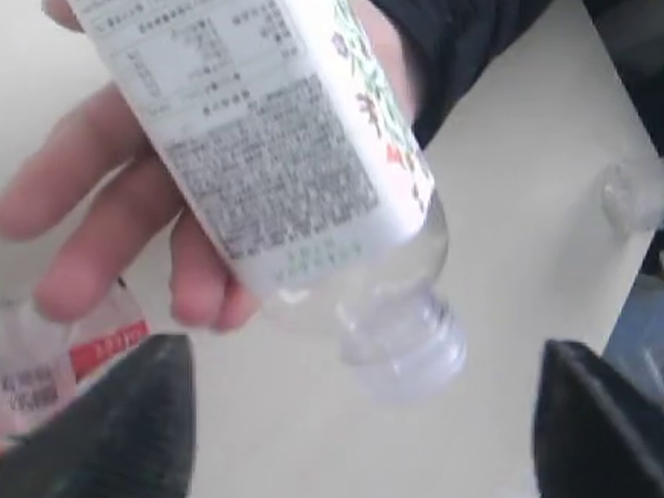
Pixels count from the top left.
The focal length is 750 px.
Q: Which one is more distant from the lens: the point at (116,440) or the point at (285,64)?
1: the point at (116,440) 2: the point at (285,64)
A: 2: the point at (285,64)
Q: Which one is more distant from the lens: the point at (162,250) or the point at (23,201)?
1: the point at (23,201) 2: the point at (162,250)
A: 2: the point at (162,250)
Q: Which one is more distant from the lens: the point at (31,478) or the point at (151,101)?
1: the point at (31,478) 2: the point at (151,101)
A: 2: the point at (151,101)
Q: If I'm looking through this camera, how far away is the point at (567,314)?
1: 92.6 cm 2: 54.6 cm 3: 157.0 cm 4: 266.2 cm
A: 2: 54.6 cm
